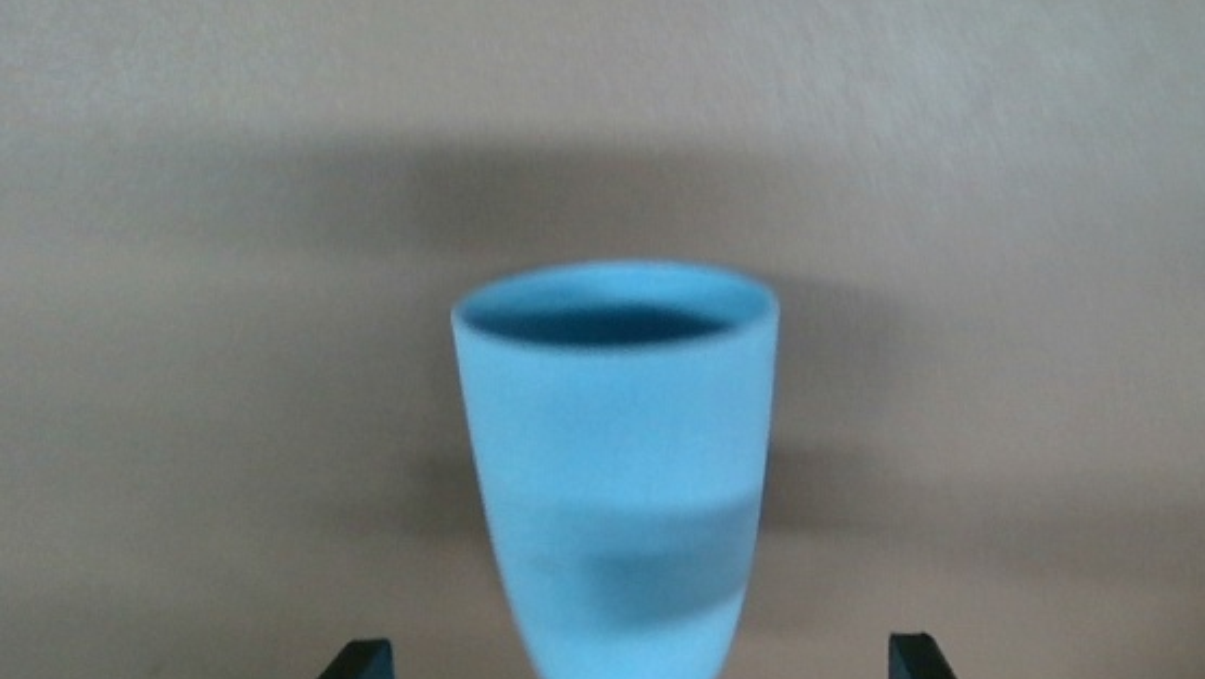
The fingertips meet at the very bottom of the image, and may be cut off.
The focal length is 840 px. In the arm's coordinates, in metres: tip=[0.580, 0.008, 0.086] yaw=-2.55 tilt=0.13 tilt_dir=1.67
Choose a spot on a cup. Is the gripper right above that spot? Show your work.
Cup: at (620, 482)
Where the gripper would land: (659, 569)
Gap right in the picture ≈ -0.007 m
Gap up in the picture ≈ 0.023 m
Picture right, in the arm's axes = (cos(yaw), sin(yaw)) = (cos(-2.55), sin(-2.55)) = (-0.830, -0.558)
Picture up, in the arm's axes = (-sin(yaw), cos(yaw)) = (0.558, -0.830)
Move = gap right × picture right + gap up × picture up = -0.007 × (-0.830, -0.558) + 0.023 × (0.558, -0.830) = (0.019, -0.015) m
Goal = tip + move = (0.580, 0.008) + (0.019, -0.015) = (0.599, -0.007) m
Distance to move = √(0.019² + (-0.015)²) = 0.024 m
Lined up (within 0.02 m)? 0.024 ≥ 0.02, so no
